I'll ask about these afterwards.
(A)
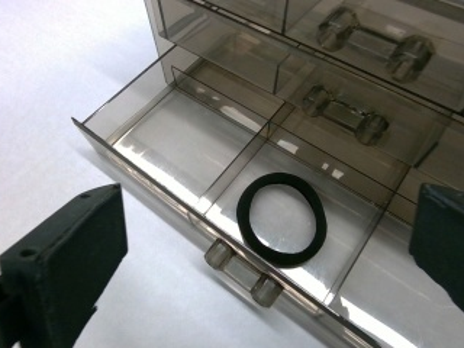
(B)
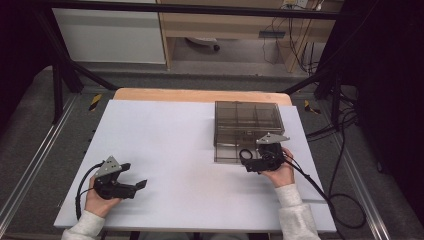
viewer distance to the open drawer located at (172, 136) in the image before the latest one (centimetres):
19.2
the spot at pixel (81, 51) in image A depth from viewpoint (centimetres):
23.6
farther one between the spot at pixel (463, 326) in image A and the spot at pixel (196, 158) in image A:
spot at pixel (196, 158) in image A
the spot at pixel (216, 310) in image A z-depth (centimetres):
14.2
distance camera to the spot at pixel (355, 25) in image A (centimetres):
10.1
